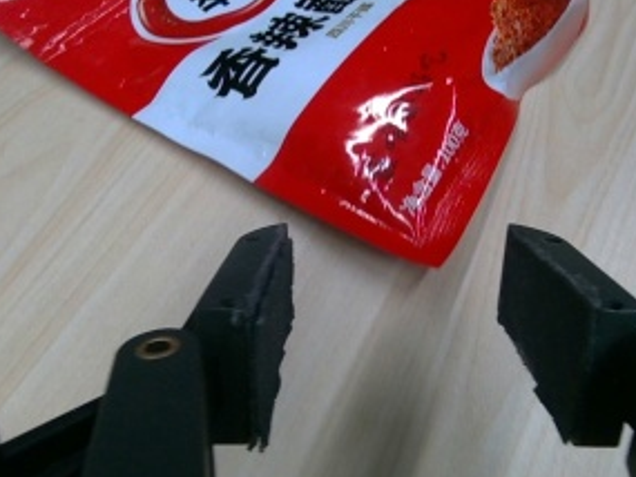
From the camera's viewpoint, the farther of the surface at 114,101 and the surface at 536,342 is the surface at 114,101.
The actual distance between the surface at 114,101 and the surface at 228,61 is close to 4.7 centimeters.
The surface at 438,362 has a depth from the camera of 13.8 centimeters.
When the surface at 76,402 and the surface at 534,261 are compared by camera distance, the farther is the surface at 76,402.
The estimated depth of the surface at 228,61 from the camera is 18.6 centimeters.
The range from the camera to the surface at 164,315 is 15.1 centimeters.
